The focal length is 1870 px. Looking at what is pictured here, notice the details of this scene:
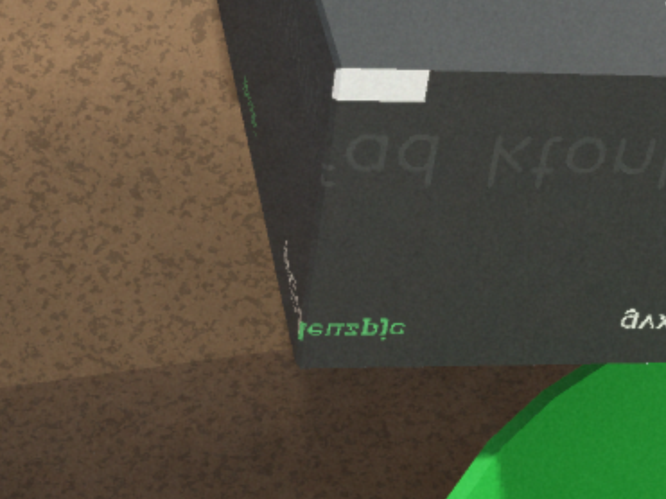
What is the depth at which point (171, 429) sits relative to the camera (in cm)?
52.1

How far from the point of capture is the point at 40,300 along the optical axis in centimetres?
52.5

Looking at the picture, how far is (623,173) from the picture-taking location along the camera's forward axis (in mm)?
297

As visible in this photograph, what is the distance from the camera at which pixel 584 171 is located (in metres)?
0.29

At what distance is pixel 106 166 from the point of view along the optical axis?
1.652 ft

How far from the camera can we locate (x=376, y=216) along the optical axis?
0.29m

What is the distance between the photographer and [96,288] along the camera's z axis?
52.5 centimetres

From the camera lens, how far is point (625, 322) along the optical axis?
316 mm

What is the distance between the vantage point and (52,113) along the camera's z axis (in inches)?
19.37
